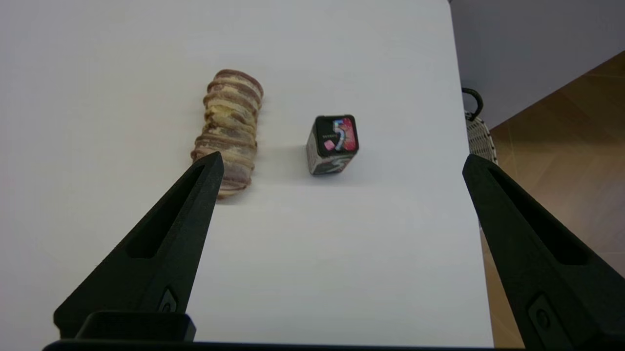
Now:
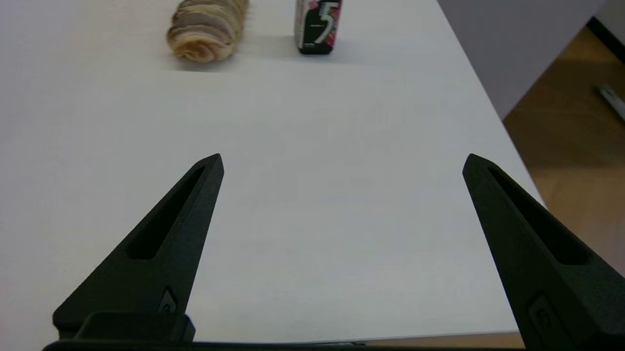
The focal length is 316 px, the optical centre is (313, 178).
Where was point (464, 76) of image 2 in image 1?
[463, 187]
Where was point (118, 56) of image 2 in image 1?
[147, 189]
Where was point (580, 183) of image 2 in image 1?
[578, 160]
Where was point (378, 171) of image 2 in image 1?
[370, 314]
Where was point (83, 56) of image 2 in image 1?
[116, 193]
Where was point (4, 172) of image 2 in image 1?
hidden
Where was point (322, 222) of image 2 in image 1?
out of view
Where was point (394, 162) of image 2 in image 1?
[383, 303]
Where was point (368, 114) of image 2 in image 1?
[368, 248]
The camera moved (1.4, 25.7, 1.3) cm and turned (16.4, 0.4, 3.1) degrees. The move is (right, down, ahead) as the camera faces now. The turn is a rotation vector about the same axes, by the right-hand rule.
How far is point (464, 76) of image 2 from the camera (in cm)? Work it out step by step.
Match in image 1: (463, 187)
Lens distortion: small
With the camera's turn undone = (463, 187) rotated by (-16.4, -0.4, -3.1) degrees = (470, 272)
Shift in y = 272 - 76 = 196 px
Pixels from centre = 272 - 178 = 94 px
Depth = (focal length * move down - pixels from centre * move ahead) / shift = (316 * 25.7 - 94 * 1.3) / 196 = (8121.2 - 122.2) / 196 = 7999 / 196 = 40.8 cm
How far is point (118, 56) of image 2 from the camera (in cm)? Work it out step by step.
Match in image 1: (147, 189)
Lens distortion: small
With the camera's turn undone = (147, 189) rotated by (-16.4, -0.4, -3.1) degrees = (138, 293)
Shift in y = 293 - 56 = 237 px
Pixels from centre = 293 - 178 = 115 px
Depth = (focal length * move down - pixels from centre * move ahead) / shift = (316 * 25.7 - 115 * 1.3) / 237 = (8121.2 - 149.5) / 237 = 7971.7 / 237 = 33.6 cm
